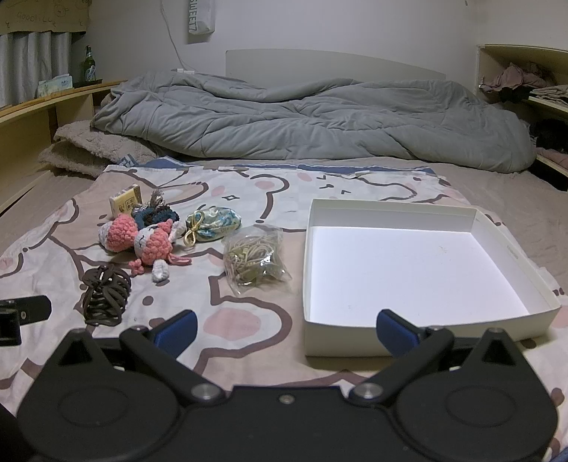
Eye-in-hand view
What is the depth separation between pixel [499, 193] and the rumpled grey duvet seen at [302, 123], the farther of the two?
216 millimeters
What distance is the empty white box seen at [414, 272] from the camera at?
350 millimeters
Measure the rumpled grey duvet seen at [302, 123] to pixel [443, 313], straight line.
761 millimeters
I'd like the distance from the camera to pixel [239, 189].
595 millimeters
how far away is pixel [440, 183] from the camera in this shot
634 millimeters
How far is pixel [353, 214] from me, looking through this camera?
449 millimeters
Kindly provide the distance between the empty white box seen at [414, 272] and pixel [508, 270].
165 millimeters
